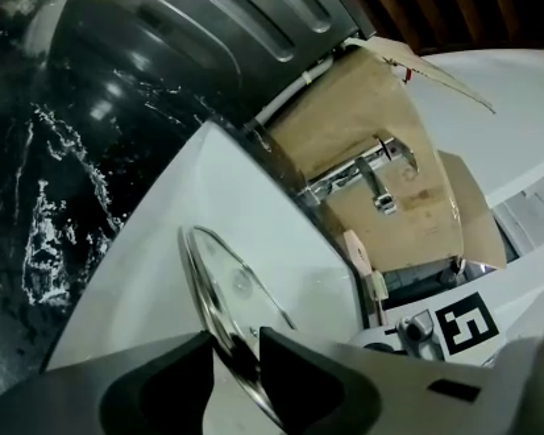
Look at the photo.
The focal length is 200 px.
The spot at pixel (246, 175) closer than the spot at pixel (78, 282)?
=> no
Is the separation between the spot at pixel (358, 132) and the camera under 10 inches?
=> no
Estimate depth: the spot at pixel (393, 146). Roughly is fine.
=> 12 inches
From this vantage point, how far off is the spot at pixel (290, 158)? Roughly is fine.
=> 15 inches
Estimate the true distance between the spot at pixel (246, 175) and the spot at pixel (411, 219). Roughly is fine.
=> 16 inches
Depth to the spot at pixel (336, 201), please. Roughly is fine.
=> 18 inches
